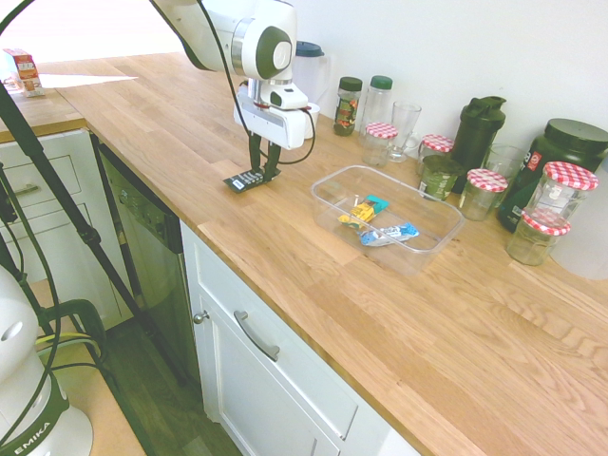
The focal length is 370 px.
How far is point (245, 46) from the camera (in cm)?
59.5
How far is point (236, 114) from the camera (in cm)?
83.0
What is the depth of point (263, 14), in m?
0.617
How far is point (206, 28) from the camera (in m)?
0.608
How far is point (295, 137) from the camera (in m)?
0.728
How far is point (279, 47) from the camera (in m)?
0.617
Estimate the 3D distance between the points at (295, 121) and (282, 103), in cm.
4.2
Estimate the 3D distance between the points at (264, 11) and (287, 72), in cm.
11.6
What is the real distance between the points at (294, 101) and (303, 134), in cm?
6.9
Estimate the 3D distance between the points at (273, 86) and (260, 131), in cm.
10.7
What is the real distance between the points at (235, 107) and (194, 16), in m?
0.253
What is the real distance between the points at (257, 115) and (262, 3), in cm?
20.6
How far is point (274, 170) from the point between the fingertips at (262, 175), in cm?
3.9
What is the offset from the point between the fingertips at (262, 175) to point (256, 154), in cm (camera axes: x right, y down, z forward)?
-1.3, -4.5, -1.7
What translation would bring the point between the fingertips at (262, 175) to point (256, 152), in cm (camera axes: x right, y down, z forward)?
-1.3, -4.9, -1.9
